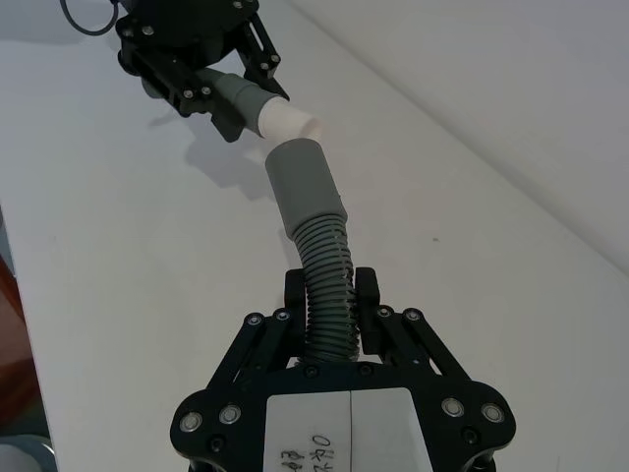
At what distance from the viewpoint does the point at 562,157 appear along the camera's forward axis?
1.330 feet

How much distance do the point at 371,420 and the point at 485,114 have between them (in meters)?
0.45

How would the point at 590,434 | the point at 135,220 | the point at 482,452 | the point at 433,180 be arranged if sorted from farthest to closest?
the point at 433,180 > the point at 135,220 > the point at 590,434 > the point at 482,452

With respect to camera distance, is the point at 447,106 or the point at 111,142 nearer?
the point at 111,142

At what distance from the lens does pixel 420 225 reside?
370 millimetres

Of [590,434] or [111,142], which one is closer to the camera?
[590,434]

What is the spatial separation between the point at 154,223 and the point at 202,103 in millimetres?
167

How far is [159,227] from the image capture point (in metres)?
0.33

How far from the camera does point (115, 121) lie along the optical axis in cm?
41.1

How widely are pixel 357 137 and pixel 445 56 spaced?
15.5 centimetres

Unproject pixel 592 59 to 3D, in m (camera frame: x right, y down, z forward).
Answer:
(0.253, -0.162, 0.351)

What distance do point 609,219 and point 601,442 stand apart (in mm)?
229

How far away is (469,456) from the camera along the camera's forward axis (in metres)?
0.10

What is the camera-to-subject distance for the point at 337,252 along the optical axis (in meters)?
0.17

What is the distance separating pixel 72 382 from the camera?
247 mm

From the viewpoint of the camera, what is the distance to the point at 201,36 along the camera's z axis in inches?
7.82

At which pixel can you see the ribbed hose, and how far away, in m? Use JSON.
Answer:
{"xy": [324, 270], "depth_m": 0.163}

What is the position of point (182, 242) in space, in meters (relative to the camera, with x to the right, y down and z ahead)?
(-0.114, 0.006, 0.327)
